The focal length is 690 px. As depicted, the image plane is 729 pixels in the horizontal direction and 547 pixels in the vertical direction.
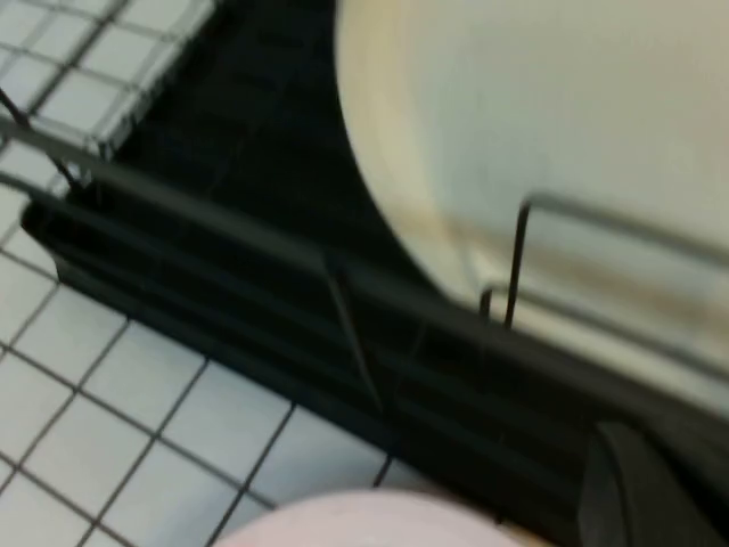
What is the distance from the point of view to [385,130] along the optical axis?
0.247m

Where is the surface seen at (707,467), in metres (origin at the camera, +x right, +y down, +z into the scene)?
(0.049, 0.026, 0.096)

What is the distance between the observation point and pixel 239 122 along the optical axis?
374 millimetres

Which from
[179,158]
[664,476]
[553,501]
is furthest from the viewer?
[179,158]

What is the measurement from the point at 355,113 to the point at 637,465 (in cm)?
17.7

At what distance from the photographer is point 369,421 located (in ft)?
0.923

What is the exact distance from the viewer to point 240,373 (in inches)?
11.97

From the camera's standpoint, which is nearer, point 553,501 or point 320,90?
point 553,501

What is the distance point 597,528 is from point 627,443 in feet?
0.047

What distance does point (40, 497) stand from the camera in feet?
0.966

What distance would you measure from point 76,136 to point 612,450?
14.52 inches

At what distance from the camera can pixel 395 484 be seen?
0.889 feet

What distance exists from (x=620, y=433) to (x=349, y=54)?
0.555ft

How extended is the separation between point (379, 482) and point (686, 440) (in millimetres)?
180

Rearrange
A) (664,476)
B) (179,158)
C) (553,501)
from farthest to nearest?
1. (179,158)
2. (553,501)
3. (664,476)

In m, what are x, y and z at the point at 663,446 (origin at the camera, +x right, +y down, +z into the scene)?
(0.046, 0.024, 0.103)

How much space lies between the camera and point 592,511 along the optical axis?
10.9cm

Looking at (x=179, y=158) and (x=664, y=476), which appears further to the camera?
(x=179, y=158)

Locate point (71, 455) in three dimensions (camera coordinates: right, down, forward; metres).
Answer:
(-0.123, 0.076, 0.301)

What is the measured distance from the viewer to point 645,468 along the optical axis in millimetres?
95

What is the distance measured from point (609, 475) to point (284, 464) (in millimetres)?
200

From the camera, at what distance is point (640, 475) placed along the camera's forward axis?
0.094m

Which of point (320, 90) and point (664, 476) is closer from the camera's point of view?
point (664, 476)
